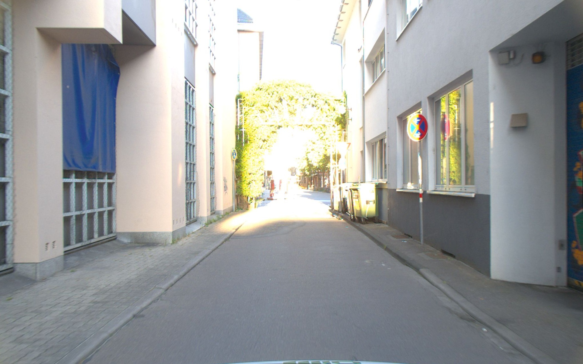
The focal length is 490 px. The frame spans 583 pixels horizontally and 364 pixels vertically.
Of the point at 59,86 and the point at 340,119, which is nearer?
the point at 59,86

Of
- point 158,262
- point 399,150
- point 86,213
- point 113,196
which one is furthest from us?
point 399,150

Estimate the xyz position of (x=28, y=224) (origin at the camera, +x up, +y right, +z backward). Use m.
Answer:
(-0.62, -3.82, -7.01)

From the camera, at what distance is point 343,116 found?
1085 inches

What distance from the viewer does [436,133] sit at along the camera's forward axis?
10980 mm

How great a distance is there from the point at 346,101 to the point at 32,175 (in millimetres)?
21845

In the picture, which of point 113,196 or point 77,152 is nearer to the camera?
point 77,152

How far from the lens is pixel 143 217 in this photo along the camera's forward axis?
11.7 meters

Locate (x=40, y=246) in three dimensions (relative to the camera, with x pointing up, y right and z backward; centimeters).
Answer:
(-95, -380, -729)

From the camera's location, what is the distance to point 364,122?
2094cm

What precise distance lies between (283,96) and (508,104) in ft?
67.2

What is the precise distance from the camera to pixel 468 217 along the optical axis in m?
8.57

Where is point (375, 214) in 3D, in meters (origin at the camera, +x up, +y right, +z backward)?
(-1.15, 2.73, -16.90)

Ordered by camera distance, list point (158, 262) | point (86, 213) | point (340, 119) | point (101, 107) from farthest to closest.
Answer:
1. point (340, 119)
2. point (101, 107)
3. point (86, 213)
4. point (158, 262)

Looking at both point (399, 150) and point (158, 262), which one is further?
point (399, 150)

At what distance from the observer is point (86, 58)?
9.79 metres

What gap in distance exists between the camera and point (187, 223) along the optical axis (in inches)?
525

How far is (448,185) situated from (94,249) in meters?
7.38

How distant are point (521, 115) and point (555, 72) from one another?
0.72 meters

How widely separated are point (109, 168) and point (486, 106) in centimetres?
806

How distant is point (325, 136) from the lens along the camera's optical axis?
27.4m

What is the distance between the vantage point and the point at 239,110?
27682mm

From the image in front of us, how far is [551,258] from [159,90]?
8910mm
